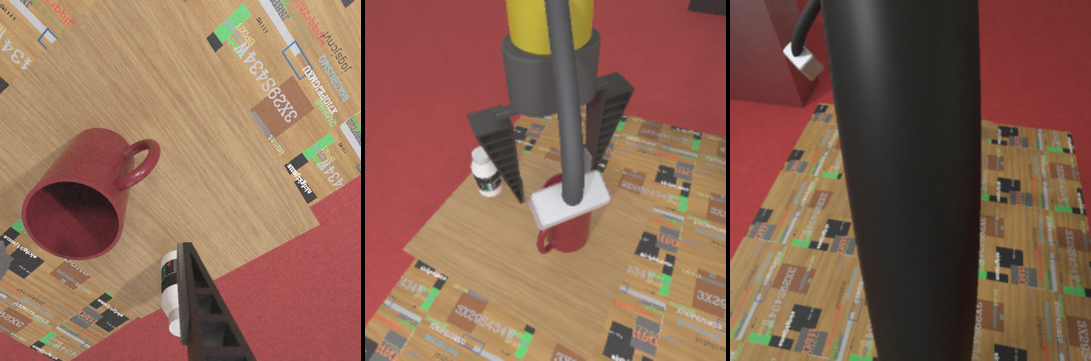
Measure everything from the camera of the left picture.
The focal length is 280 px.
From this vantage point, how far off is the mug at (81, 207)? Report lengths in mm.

Its depth is about 267 millimeters.

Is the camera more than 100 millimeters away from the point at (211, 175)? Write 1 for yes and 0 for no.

1

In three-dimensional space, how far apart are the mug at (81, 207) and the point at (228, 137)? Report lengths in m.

It's about 0.164 meters.

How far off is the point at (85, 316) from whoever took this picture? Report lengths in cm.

The point at (85, 316) sits about 40.5 centimeters away.

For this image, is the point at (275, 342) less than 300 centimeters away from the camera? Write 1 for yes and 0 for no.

1

